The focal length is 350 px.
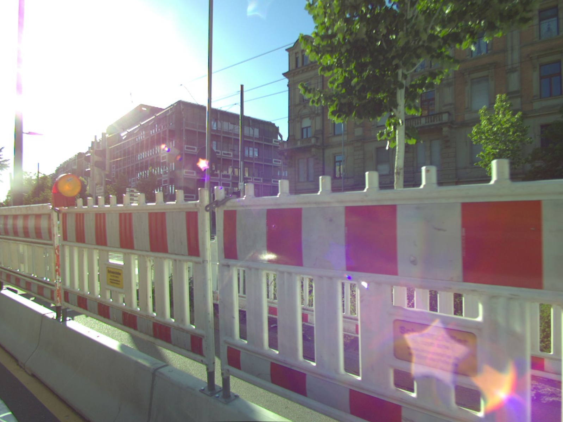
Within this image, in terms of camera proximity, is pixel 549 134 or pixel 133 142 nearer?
pixel 549 134

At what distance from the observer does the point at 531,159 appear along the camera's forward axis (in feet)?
39.9

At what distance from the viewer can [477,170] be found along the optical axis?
86.6 ft

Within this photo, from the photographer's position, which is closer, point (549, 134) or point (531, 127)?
point (531, 127)

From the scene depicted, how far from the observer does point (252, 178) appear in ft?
223

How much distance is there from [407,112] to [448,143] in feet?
84.1

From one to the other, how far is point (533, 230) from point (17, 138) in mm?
15650

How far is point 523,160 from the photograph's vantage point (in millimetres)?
12036

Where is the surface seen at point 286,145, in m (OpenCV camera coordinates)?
(0.46, -6.35, 35.37)

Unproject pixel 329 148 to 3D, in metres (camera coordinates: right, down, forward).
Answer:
(4.48, -5.72, 33.57)

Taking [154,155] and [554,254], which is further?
[154,155]

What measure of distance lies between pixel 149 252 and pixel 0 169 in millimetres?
11588

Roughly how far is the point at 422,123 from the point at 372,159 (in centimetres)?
2765

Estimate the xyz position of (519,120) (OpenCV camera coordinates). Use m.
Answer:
(7.76, -2.89, 12.14)

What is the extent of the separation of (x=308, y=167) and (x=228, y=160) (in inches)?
1244

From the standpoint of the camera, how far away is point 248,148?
69.0m

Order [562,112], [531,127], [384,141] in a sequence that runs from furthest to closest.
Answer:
[384,141], [562,112], [531,127]

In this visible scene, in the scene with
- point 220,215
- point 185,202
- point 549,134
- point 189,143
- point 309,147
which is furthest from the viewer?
point 220,215

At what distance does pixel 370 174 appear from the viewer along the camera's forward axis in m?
31.2

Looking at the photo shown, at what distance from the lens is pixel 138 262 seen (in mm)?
11006

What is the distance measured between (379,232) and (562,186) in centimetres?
1275

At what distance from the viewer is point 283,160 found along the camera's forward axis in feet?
121

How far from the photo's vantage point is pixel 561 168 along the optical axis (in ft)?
64.1
